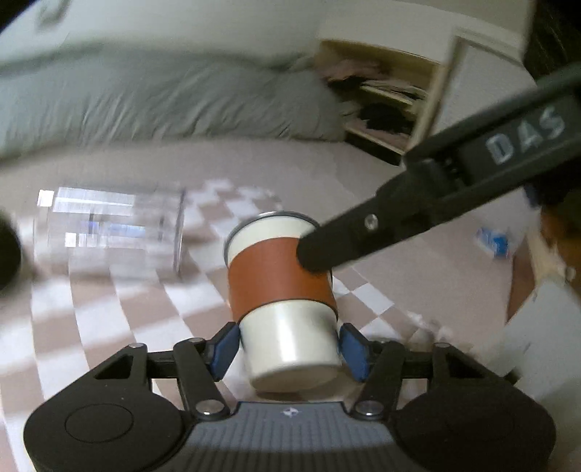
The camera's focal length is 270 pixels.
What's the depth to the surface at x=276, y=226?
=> That's 14.8 centimetres.
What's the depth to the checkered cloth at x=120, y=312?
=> That's 17.2 centimetres.
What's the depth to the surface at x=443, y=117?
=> That's 100.1 centimetres.
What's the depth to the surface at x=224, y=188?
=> That's 37.7 centimetres.
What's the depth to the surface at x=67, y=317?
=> That's 14.9 centimetres.
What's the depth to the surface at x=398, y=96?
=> That's 109.4 centimetres.
